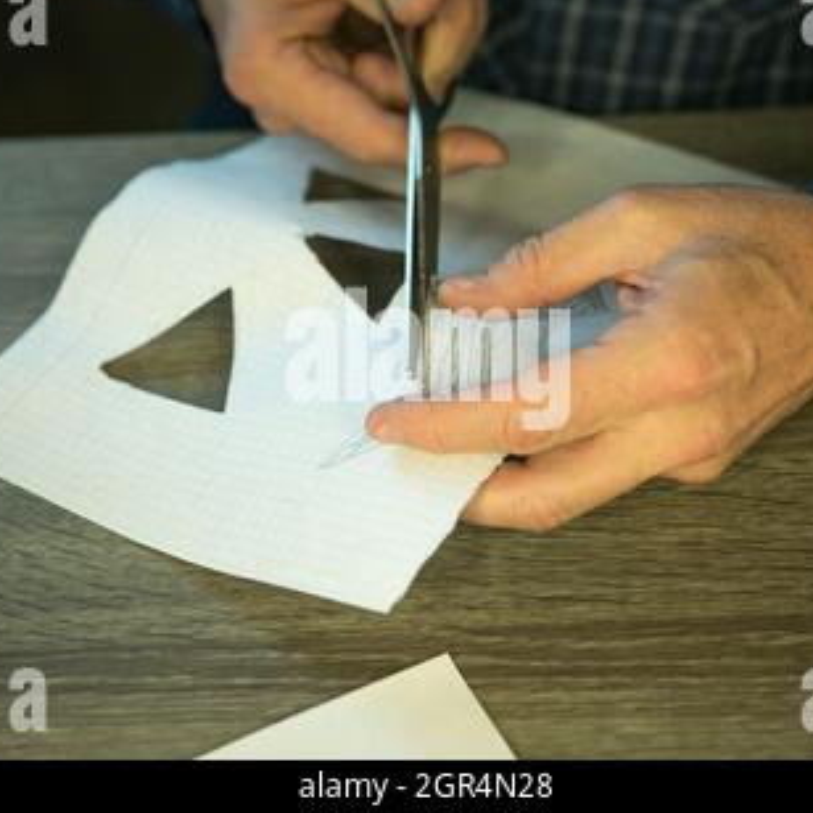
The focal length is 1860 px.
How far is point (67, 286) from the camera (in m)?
0.705
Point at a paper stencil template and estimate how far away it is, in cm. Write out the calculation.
Position in the image: (260, 286)
Edges: (22, 484), (648, 143)
Size in pixels = sqrt((648 - 22)^2 + (484 - 143)^2) = 713 px
Real size ≈ 25.6 cm
Depth = focal length * real size / size in pixels = 1860 * 25.6 / 713 = 66.8 cm
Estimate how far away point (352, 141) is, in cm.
74.5
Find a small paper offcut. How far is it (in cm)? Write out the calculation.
Position in the image: (384, 724)
Edges: (201, 758), (484, 711)
Size in pixels = sqrt((484 - 201)^2 + (758 - 711)^2) = 287 px
Real size ≈ 9.1 cm
Depth = focal length * real size / size in pixels = 1860 * 9.1 / 287 = 59.0 cm
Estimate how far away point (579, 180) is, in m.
0.768
